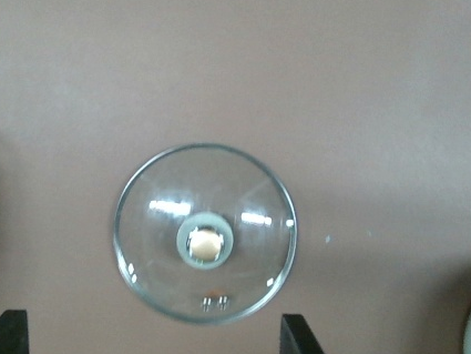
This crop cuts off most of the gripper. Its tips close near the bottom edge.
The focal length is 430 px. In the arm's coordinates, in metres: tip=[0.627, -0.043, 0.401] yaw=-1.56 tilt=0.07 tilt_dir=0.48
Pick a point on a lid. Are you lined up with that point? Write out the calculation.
Lid: pixel (206, 219)
Spot straight below the gripper: (185, 214)
Offset right in the picture ≈ 0.028 m
Offset up in the picture ≈ -0.002 m
Picture right, in the arm's axes = (cos(yaw), sin(yaw)) = (cos(-1.56), sin(-1.56)) = (0.011, -1.000)
Picture up, in the arm's axes = (-sin(yaw), cos(yaw)) = (1.000, 0.011)
Move = offset right * picture right + offset up * picture up = 0.028 * (0.011, -1.000) + (-0.002) * (1.000, 0.011) = (-0.002, -0.028) m
Target = tip + move = (0.627, -0.043) + (-0.002, -0.028) = (0.625, -0.071) m
Length of the move = sqrt((-0.002)^2 + (-0.028)^2) = 0.028 m
Lined up (within 0.02 m)? 0.028 >= 0.02, so no
